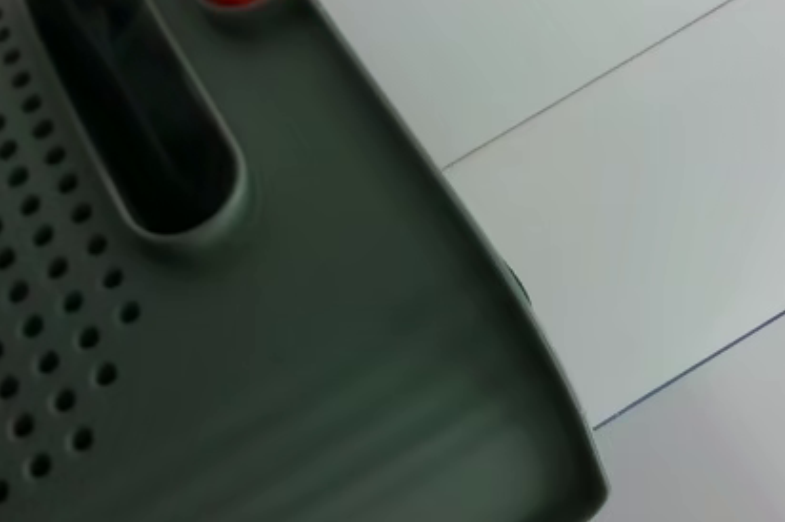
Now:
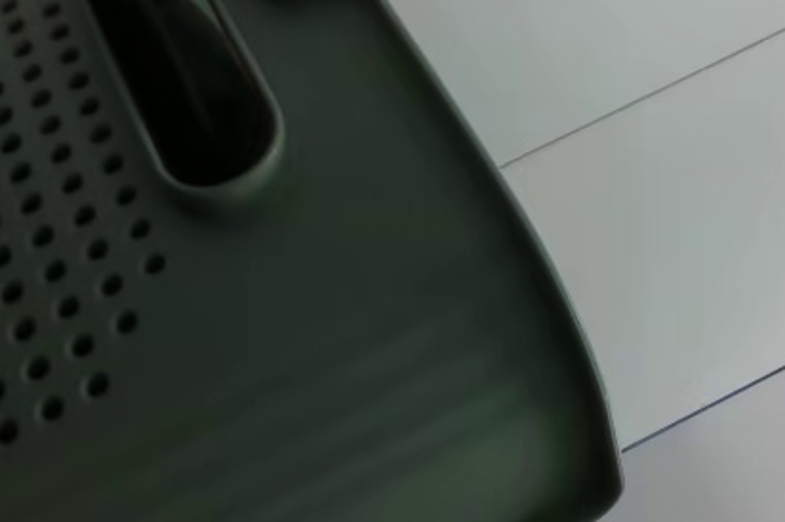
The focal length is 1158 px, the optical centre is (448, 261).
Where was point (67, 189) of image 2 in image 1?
[39, 242]
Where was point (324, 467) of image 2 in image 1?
[311, 501]
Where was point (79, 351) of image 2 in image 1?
[61, 406]
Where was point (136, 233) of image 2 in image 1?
[109, 283]
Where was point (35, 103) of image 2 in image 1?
[1, 155]
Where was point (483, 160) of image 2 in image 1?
[443, 189]
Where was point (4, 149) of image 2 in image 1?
out of view
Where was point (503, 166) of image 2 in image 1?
[489, 143]
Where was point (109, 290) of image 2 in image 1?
[87, 343]
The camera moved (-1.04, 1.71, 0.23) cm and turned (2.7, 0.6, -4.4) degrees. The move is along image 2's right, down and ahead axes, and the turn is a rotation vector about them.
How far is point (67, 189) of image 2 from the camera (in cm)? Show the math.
Same point in image 1: (39, 242)
Lens distortion: small
Without the rotation = (39, 242) rotated by (-2.7, -0.6, 4.4) degrees = (26, 265)
Parallax in y = 265 − 189 = 76 px
Pixels from centre = 265 − 261 = 4 px
Depth = (focal length × move down − pixels from centre × move ahead) ÷ parallax = (1158 × 1.71 − 4 × 0.23) ÷ 76 = (1980.18 − 0.92) ÷ 76 = 1979.26 ÷ 76 = 26.0 cm
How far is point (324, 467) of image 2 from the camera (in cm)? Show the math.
Same point in image 1: (311, 501)
Lens distortion: small
Without the rotation = (311, 501) rotated by (-2.7, -0.6, 4.4) degrees = (277, 547)
Parallax in y = 547 − 467 = 80 px
Pixels from centre = 547 − 261 = 286 px
Depth = (focal length × move down − pixels from centre × move ahead) ÷ parallax = (1158 × 1.71 − 286 × 0.23) ÷ 80 = (1980.18 − 65.78) ÷ 80 = 1914.4 ÷ 80 = 23.9 cm
